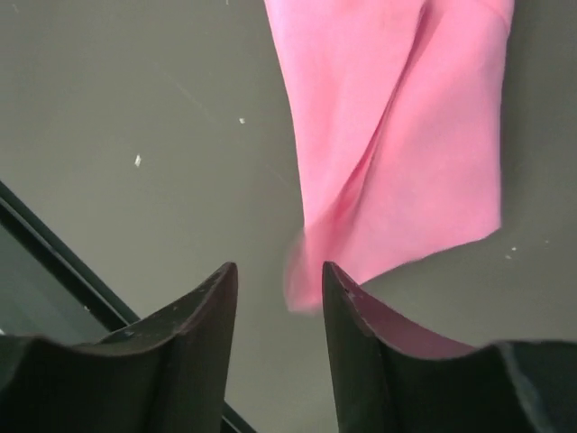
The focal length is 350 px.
lens-to-surface at (x=390, y=147) distance ... 17.8 centimeters.
measured depth of the surface at (x=209, y=124) ... 22.6 centimeters.
the surface at (x=490, y=105) range from camera ... 15.8 centimeters.
viewer distance to the surface at (x=391, y=59) ... 16.3 centimeters.
